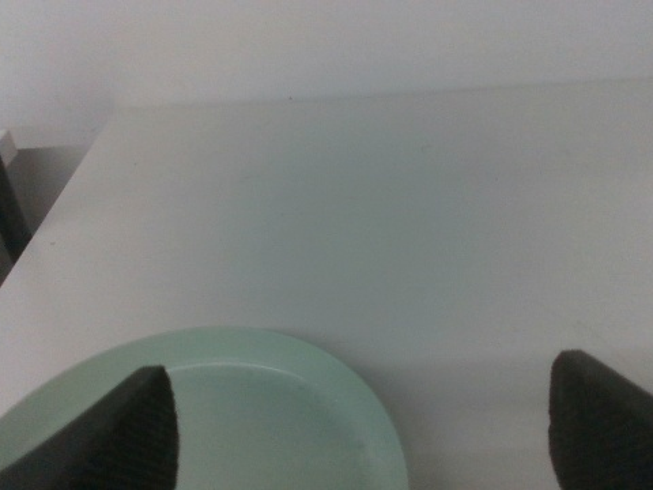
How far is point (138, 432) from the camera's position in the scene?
10.0 centimetres

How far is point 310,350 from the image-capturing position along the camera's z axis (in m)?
0.315

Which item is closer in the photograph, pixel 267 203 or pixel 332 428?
pixel 332 428

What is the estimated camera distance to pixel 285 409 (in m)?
0.292

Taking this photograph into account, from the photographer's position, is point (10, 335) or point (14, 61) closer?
point (10, 335)

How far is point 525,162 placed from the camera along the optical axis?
48.9 centimetres

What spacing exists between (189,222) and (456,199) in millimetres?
194

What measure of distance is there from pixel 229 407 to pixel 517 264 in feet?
0.640

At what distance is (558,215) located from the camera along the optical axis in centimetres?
41.9

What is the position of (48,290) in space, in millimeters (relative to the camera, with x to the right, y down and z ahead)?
(-173, 28, 392)

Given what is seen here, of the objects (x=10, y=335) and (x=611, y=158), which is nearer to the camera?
(x=10, y=335)

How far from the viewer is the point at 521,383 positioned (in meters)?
0.298

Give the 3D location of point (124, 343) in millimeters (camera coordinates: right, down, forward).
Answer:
(-103, 50, 318)

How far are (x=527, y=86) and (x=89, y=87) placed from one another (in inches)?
17.08

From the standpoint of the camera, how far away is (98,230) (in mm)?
448

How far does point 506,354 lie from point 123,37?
1.515ft

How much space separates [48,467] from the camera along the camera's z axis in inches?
3.24

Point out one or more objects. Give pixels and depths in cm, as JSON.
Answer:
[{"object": "mint green bowl", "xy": [253, 417], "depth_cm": 29.0}]
